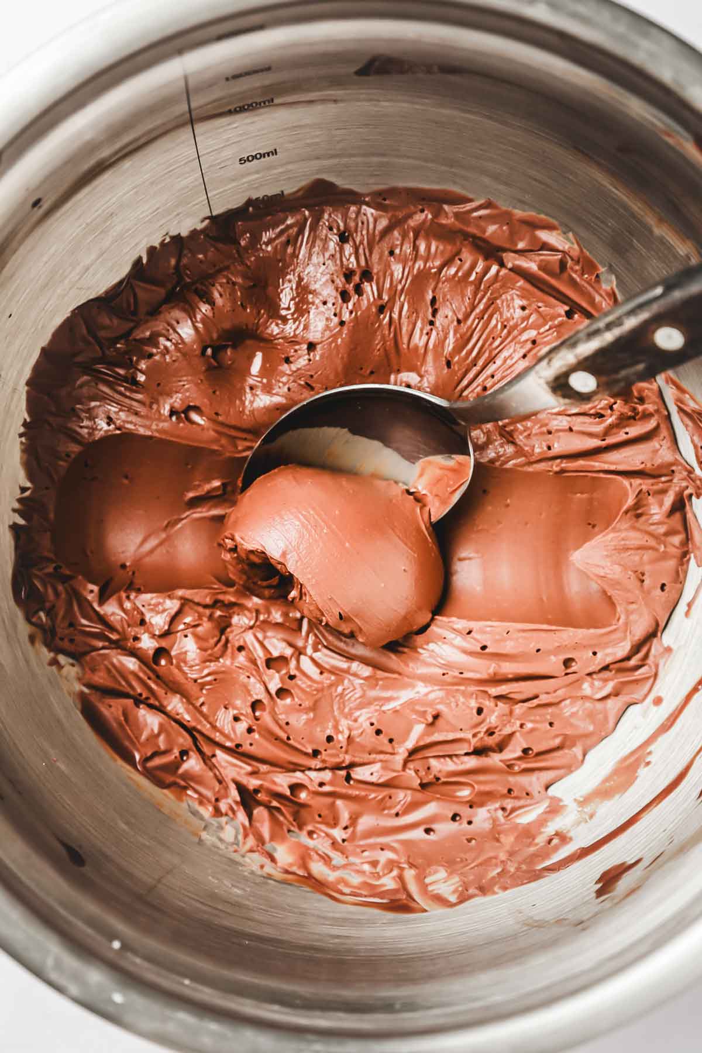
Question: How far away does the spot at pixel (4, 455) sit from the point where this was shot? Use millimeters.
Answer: 227 mm

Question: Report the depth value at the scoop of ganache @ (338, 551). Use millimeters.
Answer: 239 mm

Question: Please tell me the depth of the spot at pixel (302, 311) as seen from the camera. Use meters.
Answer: 0.251 m

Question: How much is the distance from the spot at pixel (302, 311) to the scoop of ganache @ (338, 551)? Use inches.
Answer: 2.6 in

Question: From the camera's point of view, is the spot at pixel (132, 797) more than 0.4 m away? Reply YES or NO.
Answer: NO

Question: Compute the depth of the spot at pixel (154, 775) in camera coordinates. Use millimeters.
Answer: 235 mm

